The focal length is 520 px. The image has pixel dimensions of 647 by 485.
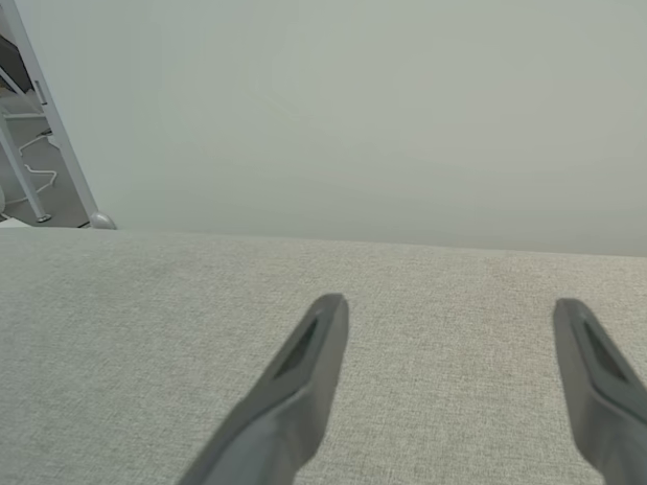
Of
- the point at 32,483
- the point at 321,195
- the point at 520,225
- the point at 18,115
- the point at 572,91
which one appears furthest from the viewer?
the point at 18,115

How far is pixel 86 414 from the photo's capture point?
307mm

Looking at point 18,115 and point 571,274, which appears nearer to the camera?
point 571,274

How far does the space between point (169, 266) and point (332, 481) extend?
0.861 feet

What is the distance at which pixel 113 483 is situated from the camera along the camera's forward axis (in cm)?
26.4

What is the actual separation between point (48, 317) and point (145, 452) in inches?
6.68

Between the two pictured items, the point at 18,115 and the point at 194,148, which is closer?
the point at 194,148

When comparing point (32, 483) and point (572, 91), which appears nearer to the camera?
point (32, 483)

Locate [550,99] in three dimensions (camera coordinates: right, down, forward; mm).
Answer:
(235, -151, 508)

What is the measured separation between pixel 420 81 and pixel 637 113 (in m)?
0.23

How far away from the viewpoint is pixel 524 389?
26.6 cm

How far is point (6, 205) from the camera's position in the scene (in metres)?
1.54

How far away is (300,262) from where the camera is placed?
1.393ft

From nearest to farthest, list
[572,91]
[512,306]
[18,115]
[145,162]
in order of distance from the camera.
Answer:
1. [512,306]
2. [572,91]
3. [145,162]
4. [18,115]

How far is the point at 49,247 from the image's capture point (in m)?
0.52

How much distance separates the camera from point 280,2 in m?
0.58

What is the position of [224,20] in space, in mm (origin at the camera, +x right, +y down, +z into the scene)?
(-108, -248, 616)

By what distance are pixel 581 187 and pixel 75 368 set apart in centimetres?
49.8

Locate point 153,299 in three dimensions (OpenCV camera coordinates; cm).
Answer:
(-12.1, 4.2, 40.4)

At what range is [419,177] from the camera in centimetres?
61.5

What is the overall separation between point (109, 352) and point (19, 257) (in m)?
0.21

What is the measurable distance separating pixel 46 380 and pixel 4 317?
100 mm

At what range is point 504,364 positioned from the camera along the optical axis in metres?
0.28
